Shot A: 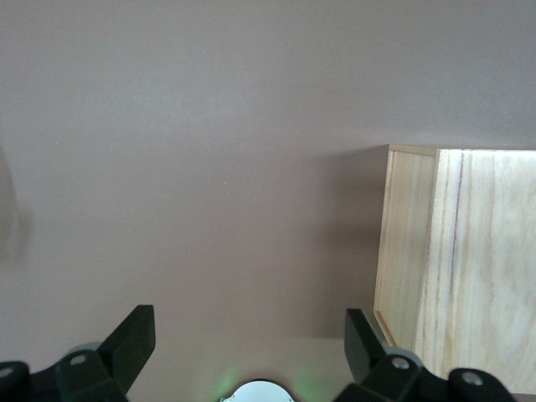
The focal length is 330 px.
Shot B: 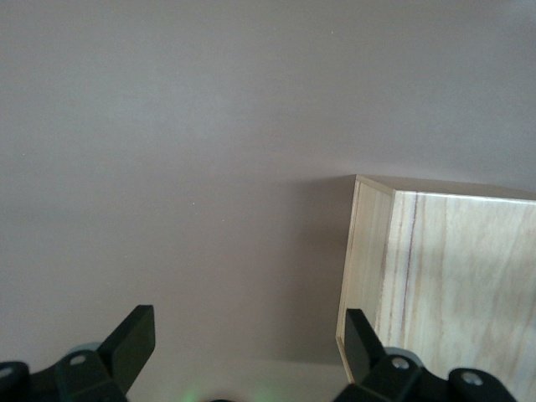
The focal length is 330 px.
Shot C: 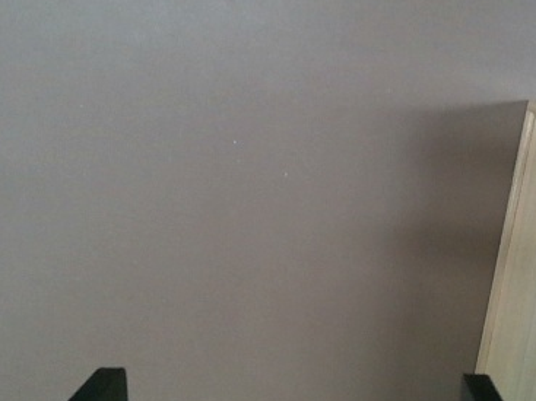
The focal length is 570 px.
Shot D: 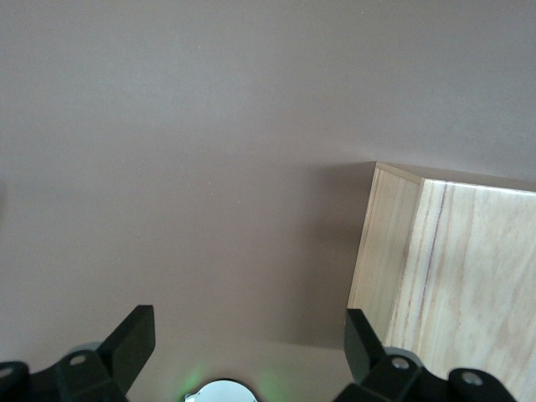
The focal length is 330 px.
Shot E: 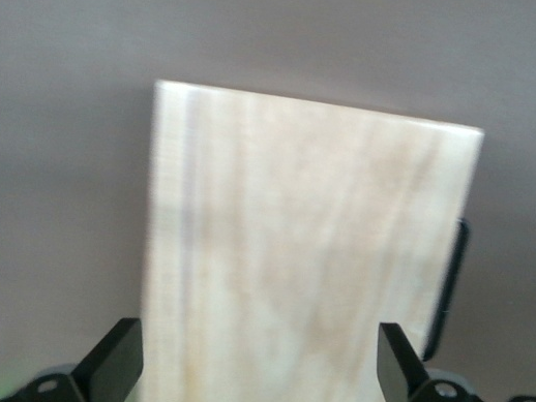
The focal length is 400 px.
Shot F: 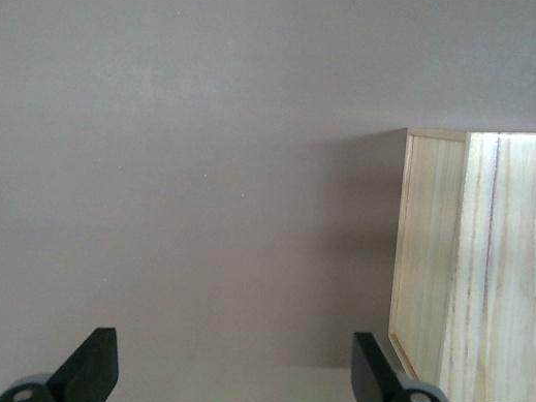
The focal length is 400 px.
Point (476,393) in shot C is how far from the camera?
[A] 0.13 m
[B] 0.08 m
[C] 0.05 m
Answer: A
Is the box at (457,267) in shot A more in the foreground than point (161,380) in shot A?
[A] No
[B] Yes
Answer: B
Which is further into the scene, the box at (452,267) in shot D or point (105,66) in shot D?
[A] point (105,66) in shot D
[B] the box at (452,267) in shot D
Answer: A
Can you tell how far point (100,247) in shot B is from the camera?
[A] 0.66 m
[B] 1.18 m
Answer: A
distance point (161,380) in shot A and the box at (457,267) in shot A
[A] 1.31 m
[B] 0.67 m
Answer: B
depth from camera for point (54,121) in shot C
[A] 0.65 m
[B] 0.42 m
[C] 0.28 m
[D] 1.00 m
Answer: A
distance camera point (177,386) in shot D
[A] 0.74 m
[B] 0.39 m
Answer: A
